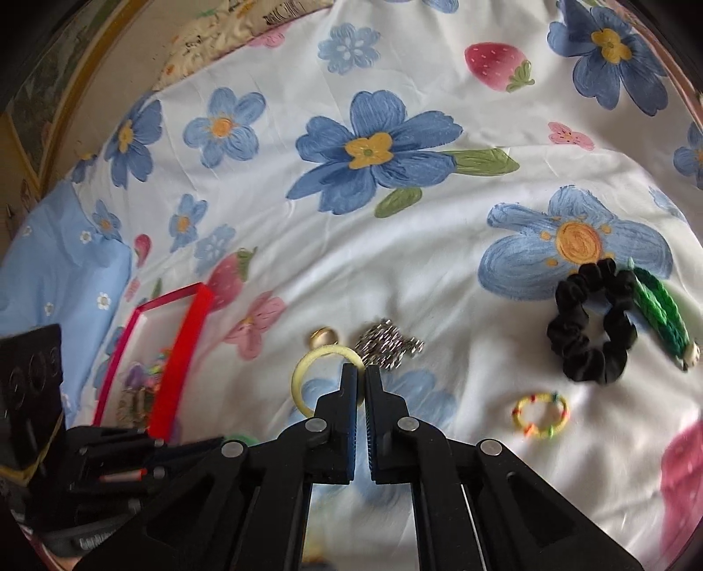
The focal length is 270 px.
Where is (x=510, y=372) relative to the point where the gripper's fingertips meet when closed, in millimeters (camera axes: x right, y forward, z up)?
(87, 4, -4)

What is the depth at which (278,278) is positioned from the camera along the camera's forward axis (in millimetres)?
286

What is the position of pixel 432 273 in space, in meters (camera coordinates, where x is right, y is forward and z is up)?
(0.058, 0.201, 0.021)

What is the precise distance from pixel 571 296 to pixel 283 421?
8.10 inches

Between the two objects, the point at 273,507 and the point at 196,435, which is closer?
the point at 273,507

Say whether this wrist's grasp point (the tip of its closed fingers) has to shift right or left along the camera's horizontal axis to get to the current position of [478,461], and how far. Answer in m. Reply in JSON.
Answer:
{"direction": "right", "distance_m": 0.034}

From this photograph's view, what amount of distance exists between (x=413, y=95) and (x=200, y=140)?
40.7cm

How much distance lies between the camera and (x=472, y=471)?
0.208ft

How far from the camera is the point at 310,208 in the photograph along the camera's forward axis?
1.152ft

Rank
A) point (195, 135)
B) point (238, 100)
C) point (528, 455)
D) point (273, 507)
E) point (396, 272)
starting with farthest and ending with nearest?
point (195, 135), point (238, 100), point (396, 272), point (528, 455), point (273, 507)

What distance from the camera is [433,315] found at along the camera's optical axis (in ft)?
0.591

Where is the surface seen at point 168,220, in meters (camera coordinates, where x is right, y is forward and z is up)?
(-0.451, 0.516, 0.194)

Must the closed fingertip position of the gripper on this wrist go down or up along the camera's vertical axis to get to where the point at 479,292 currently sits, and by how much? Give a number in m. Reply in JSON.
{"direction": "up", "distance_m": 0.042}

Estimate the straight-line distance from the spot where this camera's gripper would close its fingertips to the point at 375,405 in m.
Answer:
0.037

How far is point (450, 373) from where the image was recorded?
0.152 meters

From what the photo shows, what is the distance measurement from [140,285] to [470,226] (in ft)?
2.376

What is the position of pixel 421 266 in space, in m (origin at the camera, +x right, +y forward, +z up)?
(0.051, 0.209, 0.027)

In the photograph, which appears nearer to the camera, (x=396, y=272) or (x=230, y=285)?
(x=396, y=272)

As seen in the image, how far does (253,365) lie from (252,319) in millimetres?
54

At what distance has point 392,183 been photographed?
31.2 cm

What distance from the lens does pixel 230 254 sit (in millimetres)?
386

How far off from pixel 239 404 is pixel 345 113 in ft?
1.466

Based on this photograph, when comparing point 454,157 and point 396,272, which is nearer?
point 396,272

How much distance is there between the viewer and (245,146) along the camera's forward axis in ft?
1.357

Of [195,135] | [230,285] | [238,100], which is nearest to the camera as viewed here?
[230,285]

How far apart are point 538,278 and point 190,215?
61.2cm

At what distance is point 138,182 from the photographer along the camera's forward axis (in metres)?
0.451
